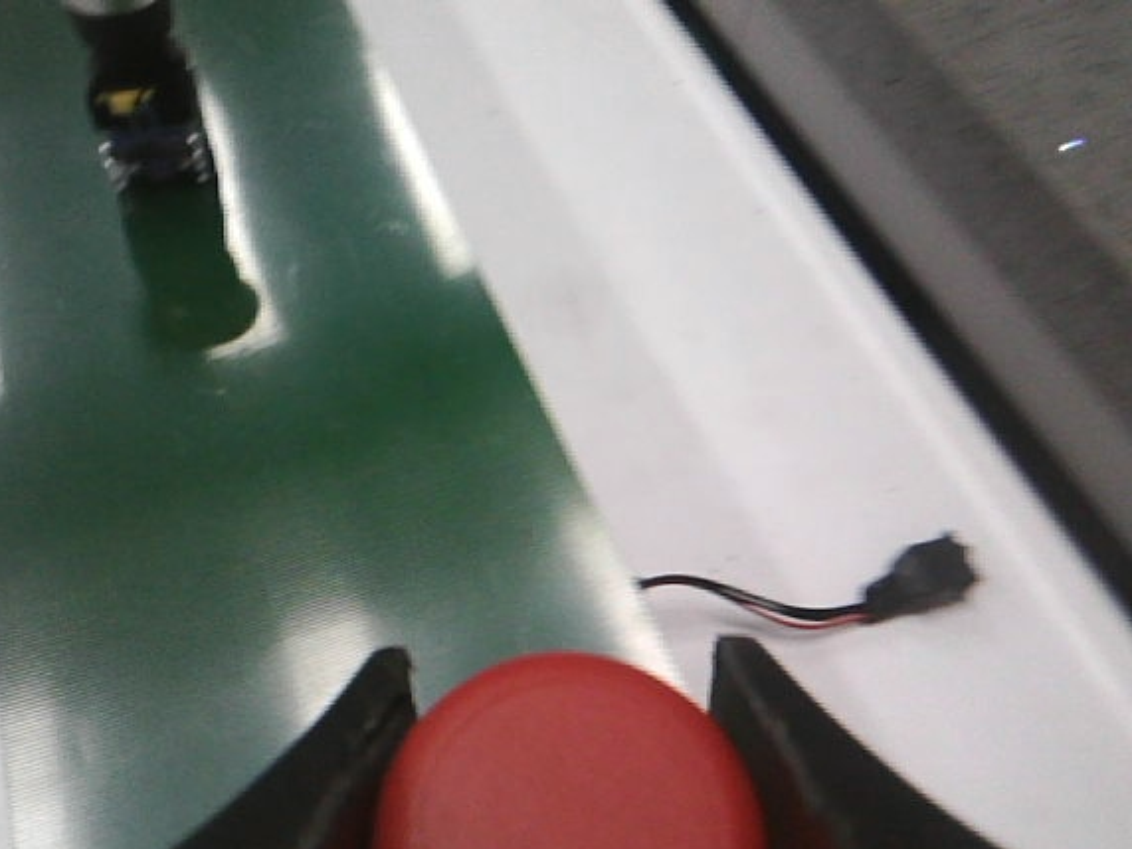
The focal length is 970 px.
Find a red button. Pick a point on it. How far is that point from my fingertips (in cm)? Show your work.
Where the fingertips would meet: at (581, 720), depth ≈ 11.7 cm
Red button: at (568, 806), depth ≈ 8.4 cm
Forward = object depth - fingertip depth = 8.4 - 11.7 = -3.3 cm
Right of the fingertips ≈ -0.2 cm
Down from the fingertips ≈ -0.1 cm
Straight-line distance = √(forward² + right² + down²) = √((-3.3)² + (-0.2)² + (-0.1)²) = 3.3 cm
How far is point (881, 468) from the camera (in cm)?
35.6
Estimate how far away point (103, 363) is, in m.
0.275
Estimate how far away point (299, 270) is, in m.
0.300
